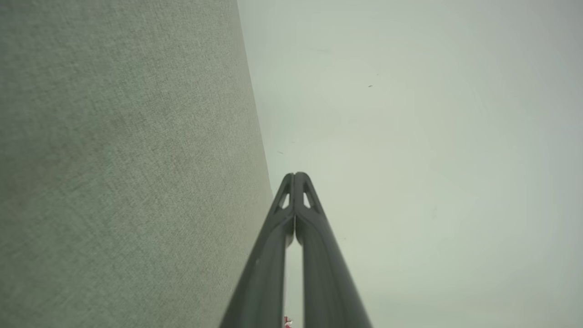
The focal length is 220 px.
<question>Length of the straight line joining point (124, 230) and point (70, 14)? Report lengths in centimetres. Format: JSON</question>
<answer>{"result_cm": 14}</answer>
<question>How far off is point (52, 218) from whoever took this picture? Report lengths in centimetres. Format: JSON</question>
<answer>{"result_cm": 11}</answer>
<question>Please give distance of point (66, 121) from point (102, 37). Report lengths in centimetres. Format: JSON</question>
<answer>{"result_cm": 6}</answer>
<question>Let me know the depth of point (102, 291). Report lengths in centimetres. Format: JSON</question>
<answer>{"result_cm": 14}</answer>
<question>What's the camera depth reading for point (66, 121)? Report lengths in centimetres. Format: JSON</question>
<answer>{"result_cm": 12}</answer>
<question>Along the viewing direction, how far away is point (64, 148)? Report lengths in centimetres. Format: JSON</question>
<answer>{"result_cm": 12}</answer>
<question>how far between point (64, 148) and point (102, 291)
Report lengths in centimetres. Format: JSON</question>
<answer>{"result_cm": 9}</answer>
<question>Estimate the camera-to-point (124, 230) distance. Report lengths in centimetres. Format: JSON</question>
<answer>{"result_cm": 15}</answer>
